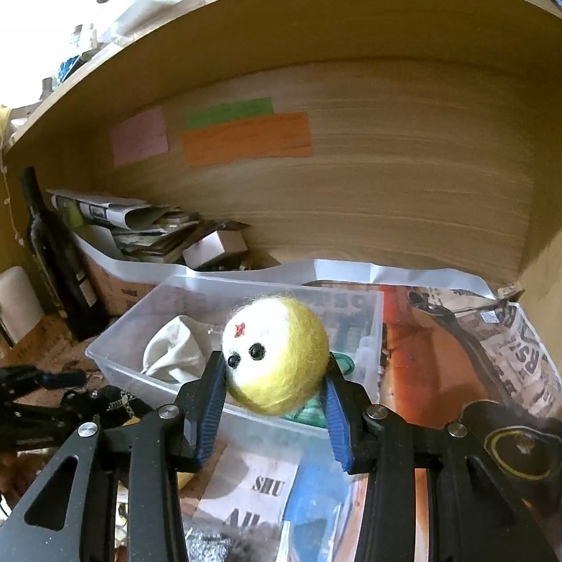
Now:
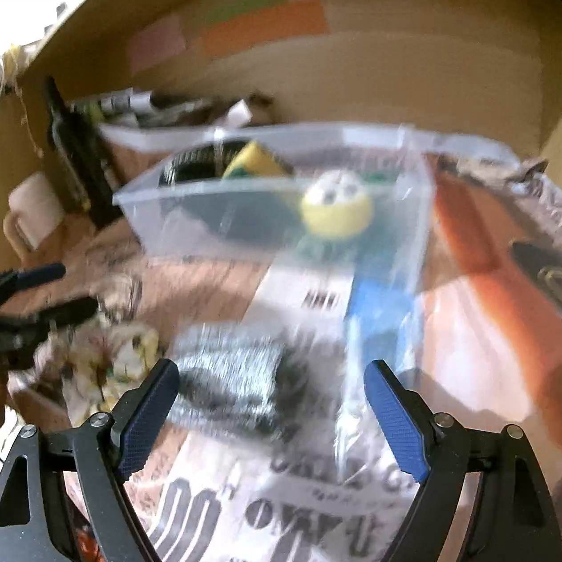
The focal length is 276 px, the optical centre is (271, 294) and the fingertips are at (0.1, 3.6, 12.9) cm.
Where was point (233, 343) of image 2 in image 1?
[193, 534]
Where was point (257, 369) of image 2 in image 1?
[211, 557]
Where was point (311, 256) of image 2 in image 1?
[262, 440]
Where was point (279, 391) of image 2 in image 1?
out of view
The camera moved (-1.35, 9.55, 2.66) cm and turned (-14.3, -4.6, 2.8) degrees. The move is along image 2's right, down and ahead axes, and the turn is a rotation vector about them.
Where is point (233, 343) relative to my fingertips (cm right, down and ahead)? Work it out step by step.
In image 1: (193, 534)
Lens distortion: too large to triangulate
Depth ≈ 12.7 cm
Right of the camera = (x − centre x) × depth ÷ focal length = (233 − 271) × 12.7 ÷ 276 = -1.7 cm
Down from the camera = (y − centre y) × depth ÷ focal length = (343 − 294) × 12.7 ÷ 276 = 2.3 cm
From the fingertips = (right, down, depth) − fingertips = (-1.7, 2.3, 12.7) − (0.1, 3.6, 12.9) = (-1.8, -1.3, -0.2) cm
Is that point where the fingertips would close? maybe
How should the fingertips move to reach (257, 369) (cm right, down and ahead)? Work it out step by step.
In image 1: (211, 557)
Lens distortion: too large to triangulate
Depth ≈ 11.5 cm
Right of the camera = (x − centre x) × depth ÷ focal length = (257 − 271) × 11.5 ÷ 276 = -0.6 cm
Down from the camera = (y − centre y) × depth ÷ focal length = (369 − 294) × 11.5 ÷ 276 = 3.1 cm
From the fingertips = (right, down, depth) − fingertips = (-0.6, 3.1, 11.5) − (0.1, 3.6, 12.9) = (-0.7, -0.5, -1.4) cm
Is that point where the fingertips would close? yes
